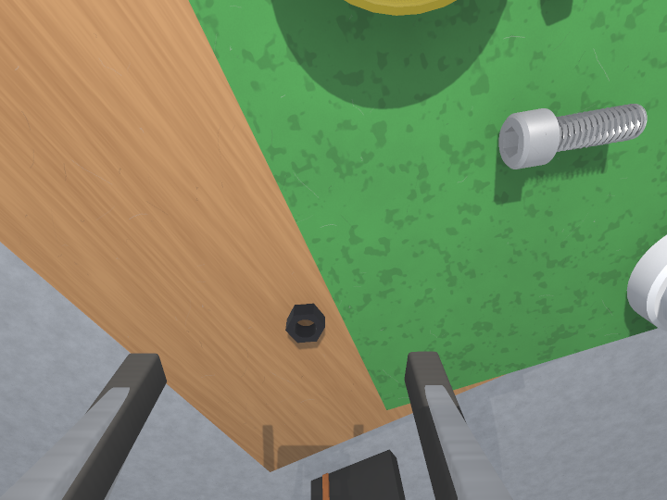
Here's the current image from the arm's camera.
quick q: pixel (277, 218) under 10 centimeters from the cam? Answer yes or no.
No
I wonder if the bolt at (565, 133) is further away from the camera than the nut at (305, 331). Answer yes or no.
No
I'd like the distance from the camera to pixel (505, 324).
Somewhere near 26.7 centimeters.
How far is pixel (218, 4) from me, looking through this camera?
It's roughly 16.7 centimeters from the lens.
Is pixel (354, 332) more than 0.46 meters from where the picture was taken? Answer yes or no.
No
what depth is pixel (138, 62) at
Pixel (138, 62) sits about 17.7 centimeters away.
